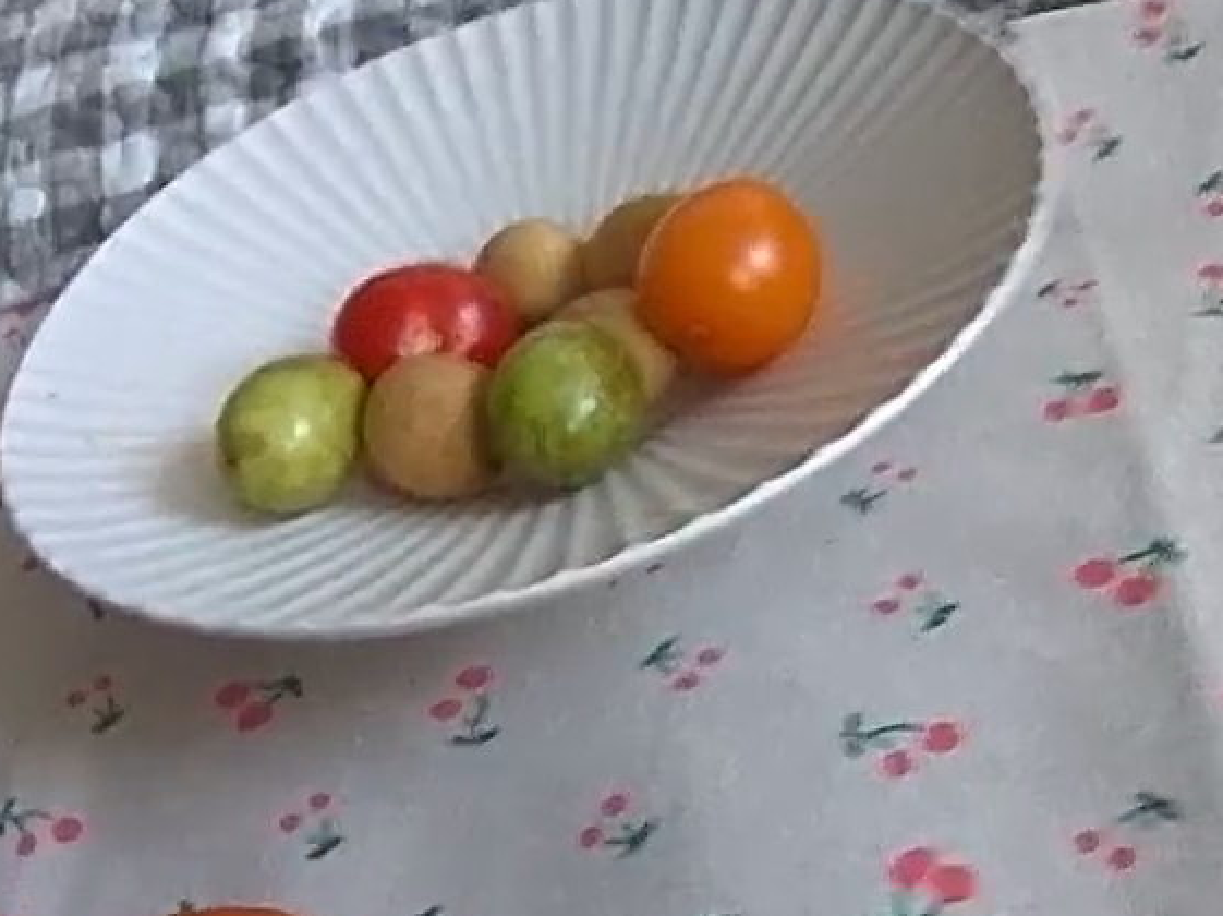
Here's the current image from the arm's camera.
Which edge of the image, left or right, should be trimmed inward to remove the green fruit at pixel <293, 424> while keeping the orange tomato at pixel <729, 275>?
Answer: Left.
Told to pick the object farther right in the photo, which should the robot choose: the green fruit at pixel <293, 424> or the orange tomato at pixel <729, 275>?
Answer: The orange tomato.
